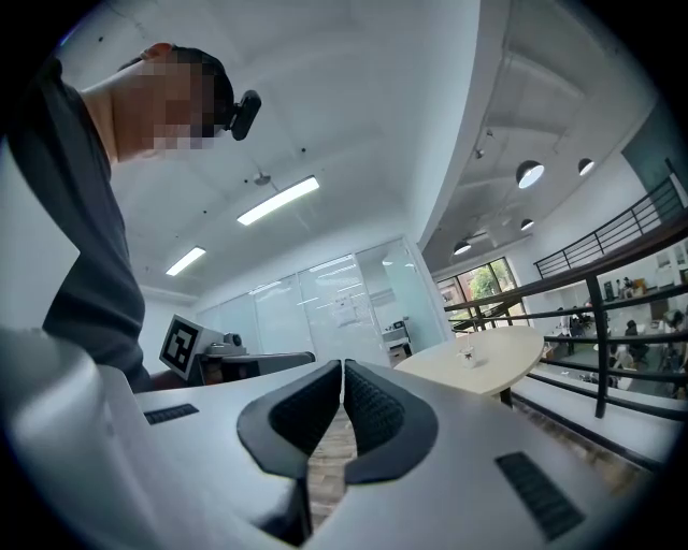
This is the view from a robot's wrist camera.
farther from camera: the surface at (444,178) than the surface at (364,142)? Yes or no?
No

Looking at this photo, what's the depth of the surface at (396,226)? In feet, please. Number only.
8.7

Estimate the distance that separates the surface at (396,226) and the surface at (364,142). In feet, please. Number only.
4.7

